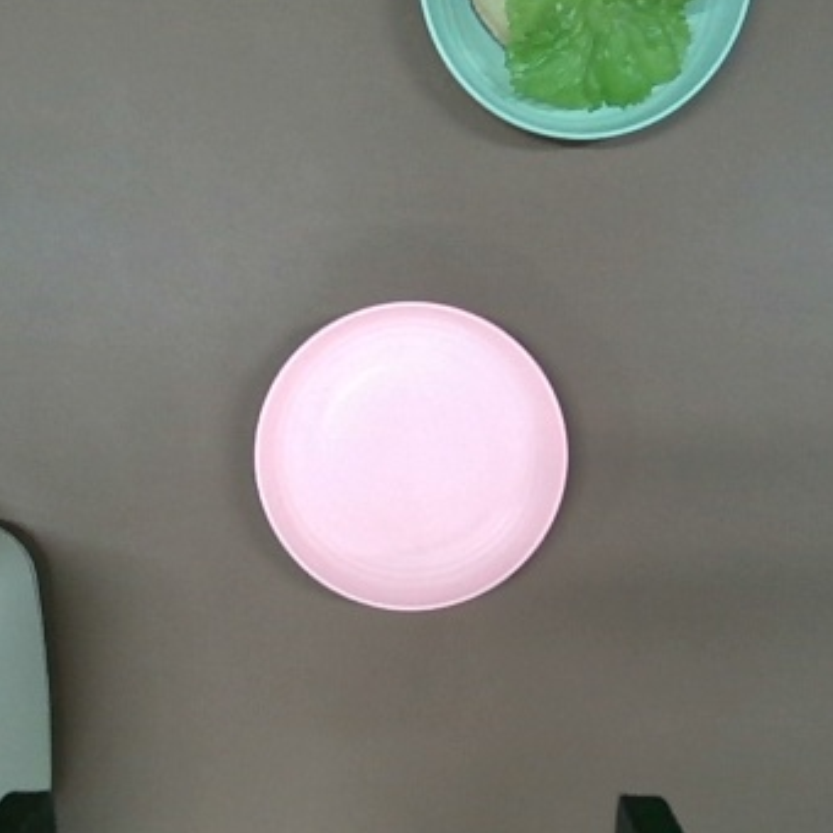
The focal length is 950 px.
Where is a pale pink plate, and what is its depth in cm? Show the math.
Location: (412, 432)
Edges: (256, 455), (567, 455)
Apparent size = 567 - 256 = 311 px
Actual size ~ 19.8 cm
Distance = focal length * actual size / apparent size = 950 * 19.8 / 311 = 60.5 cm
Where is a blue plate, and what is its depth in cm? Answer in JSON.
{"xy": [476, 60], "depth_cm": 57.6}
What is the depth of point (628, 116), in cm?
58.0
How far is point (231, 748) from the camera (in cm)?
66.6
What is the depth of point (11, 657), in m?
0.584
